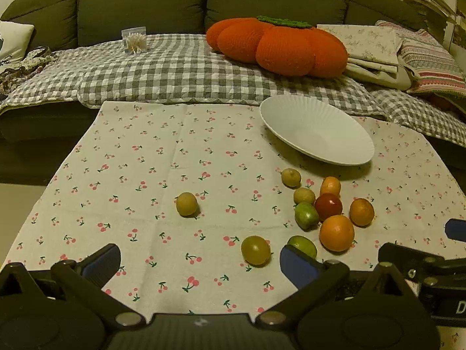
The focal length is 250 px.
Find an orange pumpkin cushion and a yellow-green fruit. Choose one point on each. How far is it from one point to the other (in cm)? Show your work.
Orange pumpkin cushion: pixel (286, 51), depth ≈ 41.1 cm
Yellow-green fruit: pixel (186, 201), depth ≈ 27.7 cm
Difference in the image plane ≈ 34.1 cm
Depth difference = 41.1 − 27.7 = 13.4 cm
Total distance = √(difference in the image plane² + depth difference²) = √(34.1² + 13.4²) = 36.6 cm
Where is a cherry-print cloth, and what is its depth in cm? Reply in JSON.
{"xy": [116, 188], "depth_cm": 31.6}
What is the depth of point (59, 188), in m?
0.314
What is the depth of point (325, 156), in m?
0.356
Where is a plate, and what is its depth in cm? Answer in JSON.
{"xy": [314, 127], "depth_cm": 41.4}
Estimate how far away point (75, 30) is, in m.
0.820
